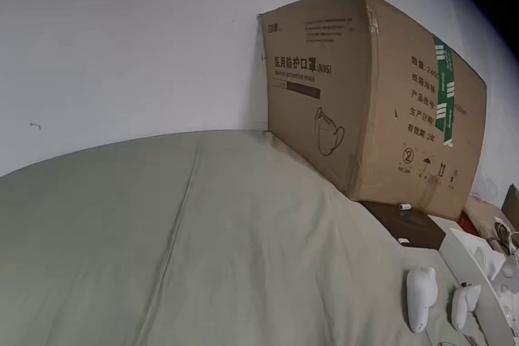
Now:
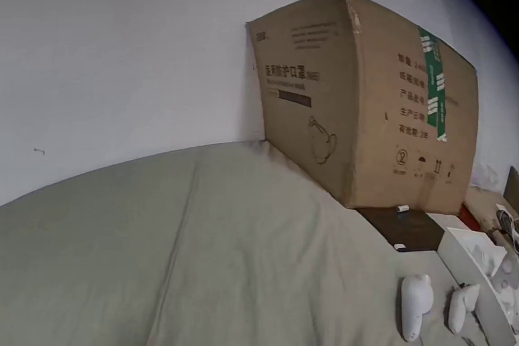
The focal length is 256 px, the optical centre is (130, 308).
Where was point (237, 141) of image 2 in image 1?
[239, 129]
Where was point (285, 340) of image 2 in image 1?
[296, 321]
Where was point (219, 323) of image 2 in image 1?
[225, 300]
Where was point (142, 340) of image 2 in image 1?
[141, 314]
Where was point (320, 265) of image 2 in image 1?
[327, 250]
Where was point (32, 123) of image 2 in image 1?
[31, 97]
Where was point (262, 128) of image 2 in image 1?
[266, 119]
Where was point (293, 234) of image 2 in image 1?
[298, 218]
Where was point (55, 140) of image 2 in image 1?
[53, 116]
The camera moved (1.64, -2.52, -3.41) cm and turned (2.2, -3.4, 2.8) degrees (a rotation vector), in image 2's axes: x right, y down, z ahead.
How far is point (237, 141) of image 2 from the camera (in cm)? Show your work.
In image 1: (239, 129)
Lens distortion: too large to triangulate
Depth ~ 81.7 cm
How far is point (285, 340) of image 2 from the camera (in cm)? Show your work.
In image 1: (296, 321)
Lens distortion: too large to triangulate
Depth ~ 28.3 cm
